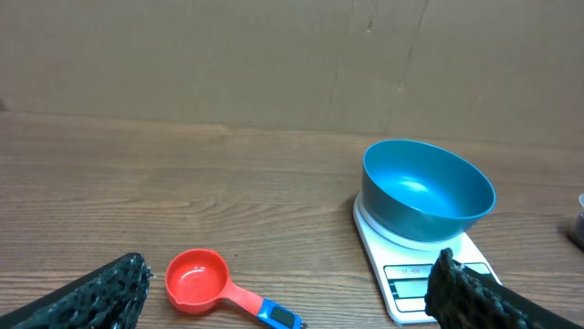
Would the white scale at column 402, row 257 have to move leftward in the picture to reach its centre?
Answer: yes
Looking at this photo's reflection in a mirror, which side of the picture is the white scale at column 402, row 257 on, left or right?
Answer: left
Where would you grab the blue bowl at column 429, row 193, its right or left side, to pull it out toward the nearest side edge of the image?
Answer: right
